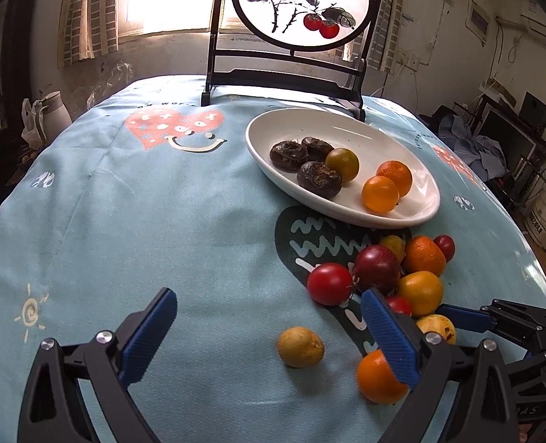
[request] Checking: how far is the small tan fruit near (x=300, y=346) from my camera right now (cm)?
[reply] 11.4 centimeters.
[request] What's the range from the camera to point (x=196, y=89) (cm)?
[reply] 45.8 centimeters.
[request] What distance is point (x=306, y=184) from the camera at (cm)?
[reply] 21.3 centimeters.
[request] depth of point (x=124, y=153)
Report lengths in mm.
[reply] 233 millimeters.
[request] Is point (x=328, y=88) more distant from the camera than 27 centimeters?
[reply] Yep.
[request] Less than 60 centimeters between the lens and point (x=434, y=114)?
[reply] Nope.
